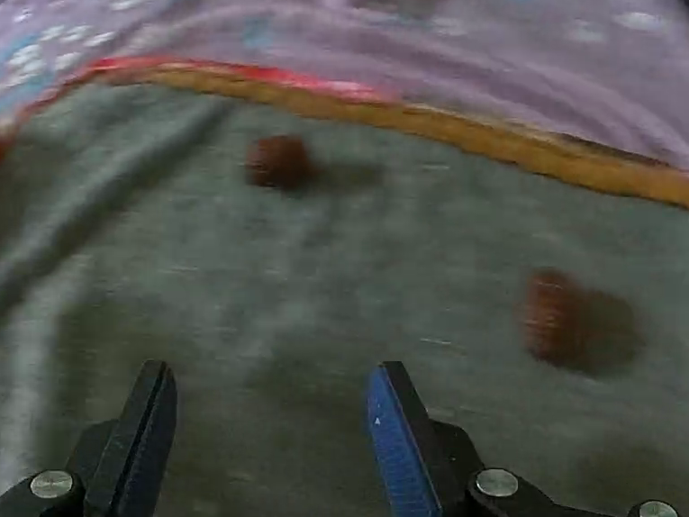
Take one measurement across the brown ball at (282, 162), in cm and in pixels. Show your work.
Actual span ≈ 2.4 cm
Edges: (246, 162), (311, 162)
Apparent span = 311 - 246 = 65 px
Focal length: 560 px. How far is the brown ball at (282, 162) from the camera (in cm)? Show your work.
Distance = focal length * actual span / apparent span = 560 * 2.4 / 65 = 20.7 cm
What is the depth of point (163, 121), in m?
0.254
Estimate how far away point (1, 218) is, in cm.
24.5
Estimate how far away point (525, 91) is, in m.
0.208
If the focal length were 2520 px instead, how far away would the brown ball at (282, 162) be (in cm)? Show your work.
Distance = focal length * actual span / apparent span = 2520 * 2.4 / 65 = 93.0 cm
